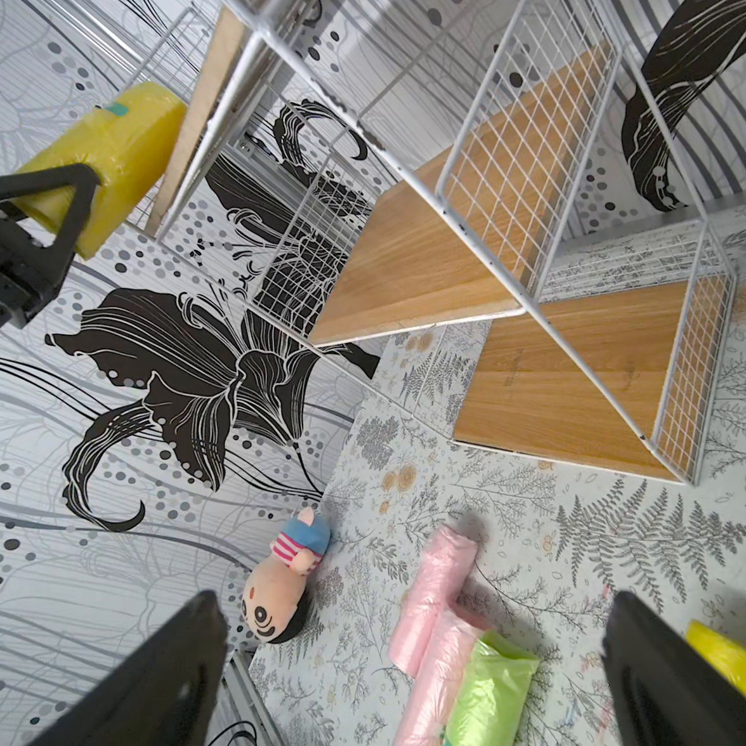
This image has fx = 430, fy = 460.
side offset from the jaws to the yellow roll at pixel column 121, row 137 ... Left by 22.1 cm
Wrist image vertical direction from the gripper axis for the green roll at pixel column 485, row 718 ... Down
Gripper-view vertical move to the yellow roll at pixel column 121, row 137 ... Up
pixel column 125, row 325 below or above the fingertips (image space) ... Above
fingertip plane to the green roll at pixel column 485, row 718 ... 13.1 cm
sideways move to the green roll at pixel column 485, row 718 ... Right by 5.7 cm
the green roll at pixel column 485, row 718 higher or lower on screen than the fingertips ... Lower
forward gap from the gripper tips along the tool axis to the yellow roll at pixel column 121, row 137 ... 29.2 cm
